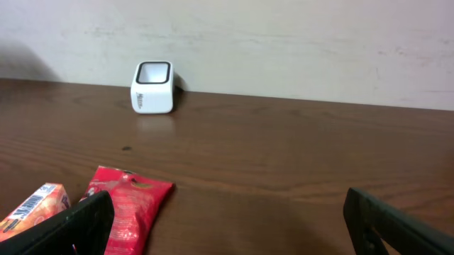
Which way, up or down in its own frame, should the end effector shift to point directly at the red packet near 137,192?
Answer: down
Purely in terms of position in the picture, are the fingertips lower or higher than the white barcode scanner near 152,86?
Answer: lower
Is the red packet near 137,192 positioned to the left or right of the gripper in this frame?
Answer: left
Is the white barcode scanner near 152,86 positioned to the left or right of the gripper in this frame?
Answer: left
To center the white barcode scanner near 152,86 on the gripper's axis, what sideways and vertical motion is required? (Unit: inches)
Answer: left: 6.1 in / down: 2.0 in
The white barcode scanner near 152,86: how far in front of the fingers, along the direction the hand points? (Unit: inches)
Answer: 15.7 in
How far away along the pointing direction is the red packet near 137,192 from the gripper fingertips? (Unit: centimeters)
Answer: 14.1 cm
